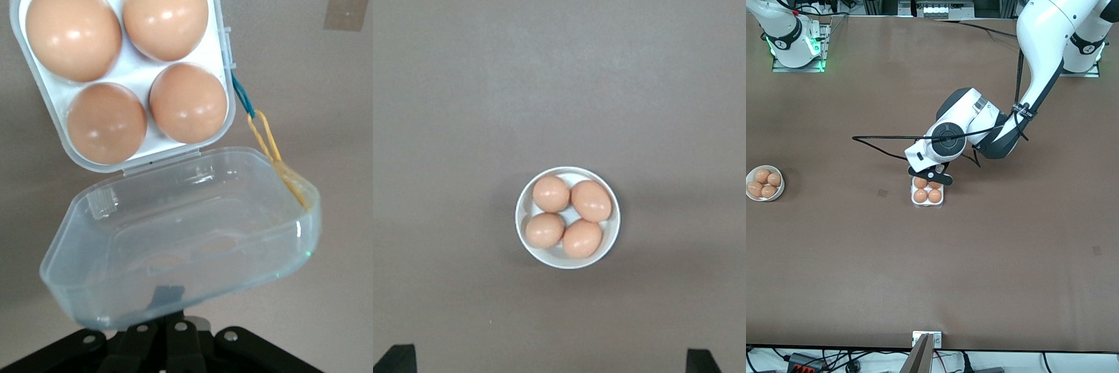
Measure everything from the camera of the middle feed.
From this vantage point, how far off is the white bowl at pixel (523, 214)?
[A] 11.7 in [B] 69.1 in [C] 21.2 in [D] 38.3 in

C

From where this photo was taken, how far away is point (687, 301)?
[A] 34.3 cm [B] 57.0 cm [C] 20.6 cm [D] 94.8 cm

B

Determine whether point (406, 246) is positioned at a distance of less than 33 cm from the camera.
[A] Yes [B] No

B

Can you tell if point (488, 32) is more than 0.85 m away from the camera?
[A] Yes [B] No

B

